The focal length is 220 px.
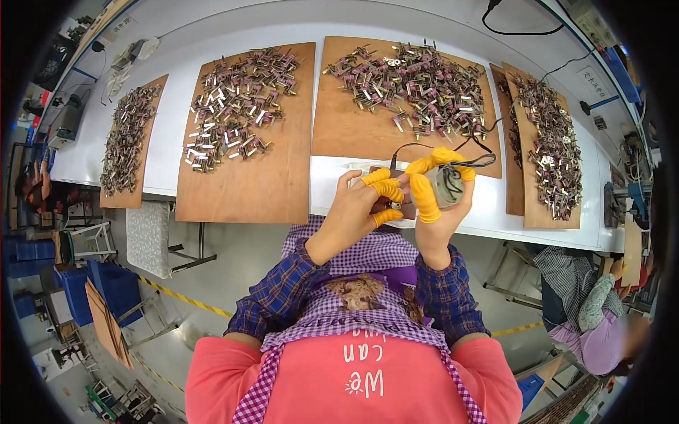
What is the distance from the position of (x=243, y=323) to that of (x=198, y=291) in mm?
1331

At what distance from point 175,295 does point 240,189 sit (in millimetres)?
1465

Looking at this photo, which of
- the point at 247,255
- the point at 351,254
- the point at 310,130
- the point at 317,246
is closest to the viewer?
the point at 317,246

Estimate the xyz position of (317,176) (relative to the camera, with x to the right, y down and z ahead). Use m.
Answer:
(-0.032, -0.071, 0.382)

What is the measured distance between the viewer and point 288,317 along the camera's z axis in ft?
1.122

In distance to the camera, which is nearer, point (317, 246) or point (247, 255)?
point (317, 246)

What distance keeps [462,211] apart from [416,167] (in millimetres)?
66

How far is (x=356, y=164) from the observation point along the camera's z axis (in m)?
0.371

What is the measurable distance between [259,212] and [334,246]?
6.25 inches

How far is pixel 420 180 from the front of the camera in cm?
17.7

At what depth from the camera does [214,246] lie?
1.197m

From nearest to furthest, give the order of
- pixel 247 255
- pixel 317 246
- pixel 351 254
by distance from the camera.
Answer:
pixel 317 246 < pixel 351 254 < pixel 247 255

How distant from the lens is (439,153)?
18.2 cm

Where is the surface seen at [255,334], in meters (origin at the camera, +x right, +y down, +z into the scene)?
(-0.118, 0.175, 0.274)

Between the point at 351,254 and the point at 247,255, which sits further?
the point at 247,255

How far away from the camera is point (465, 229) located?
36.9cm

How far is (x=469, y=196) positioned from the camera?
188mm

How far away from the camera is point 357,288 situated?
0.366 metres

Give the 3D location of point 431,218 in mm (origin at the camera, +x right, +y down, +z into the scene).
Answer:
(93, 2, 194)

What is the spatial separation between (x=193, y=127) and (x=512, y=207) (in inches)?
28.18

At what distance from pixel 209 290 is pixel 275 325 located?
49.59 inches

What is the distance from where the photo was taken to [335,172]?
0.380 m

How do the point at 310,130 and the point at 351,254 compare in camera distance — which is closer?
the point at 310,130
